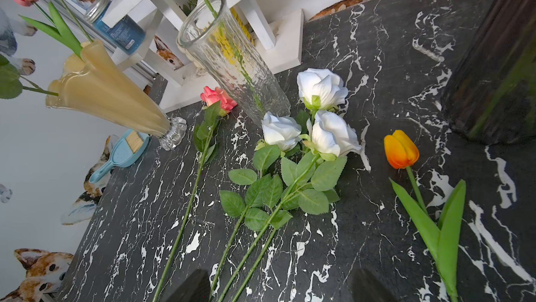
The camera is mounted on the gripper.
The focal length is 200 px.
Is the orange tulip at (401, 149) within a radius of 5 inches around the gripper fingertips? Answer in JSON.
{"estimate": false}

